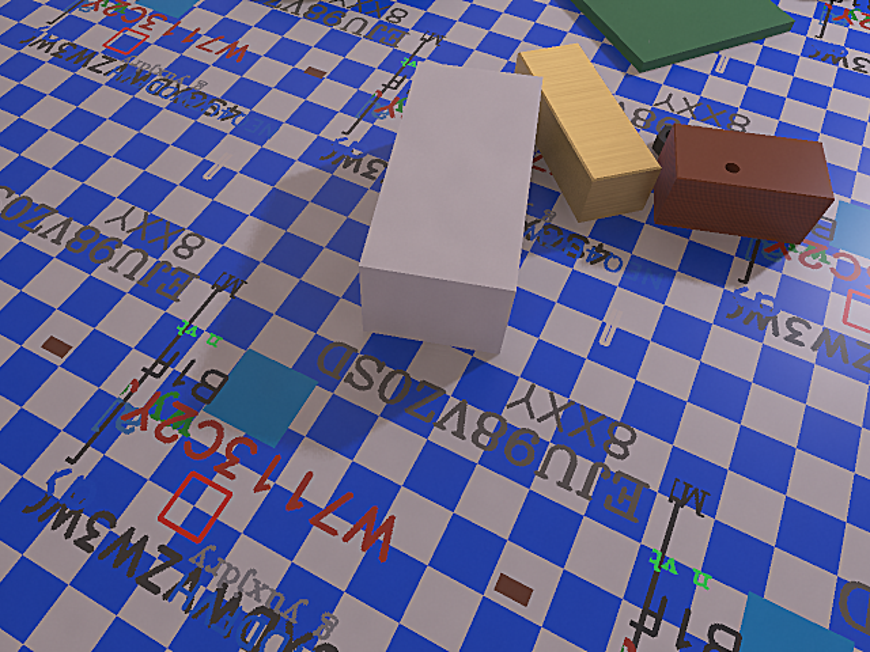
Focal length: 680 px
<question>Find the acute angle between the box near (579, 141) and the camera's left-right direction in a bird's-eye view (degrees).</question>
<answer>74</answer>
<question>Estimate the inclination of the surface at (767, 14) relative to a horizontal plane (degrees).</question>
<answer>0</answer>
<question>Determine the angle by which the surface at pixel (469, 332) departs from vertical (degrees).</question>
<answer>0</answer>
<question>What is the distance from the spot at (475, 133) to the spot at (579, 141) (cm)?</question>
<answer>5</answer>
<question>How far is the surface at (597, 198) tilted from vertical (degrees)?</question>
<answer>0</answer>
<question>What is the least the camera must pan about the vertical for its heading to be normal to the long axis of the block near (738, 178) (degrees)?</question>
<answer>9</answer>
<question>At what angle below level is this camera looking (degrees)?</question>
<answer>57</answer>
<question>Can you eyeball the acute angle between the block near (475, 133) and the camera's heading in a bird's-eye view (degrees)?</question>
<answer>5</answer>
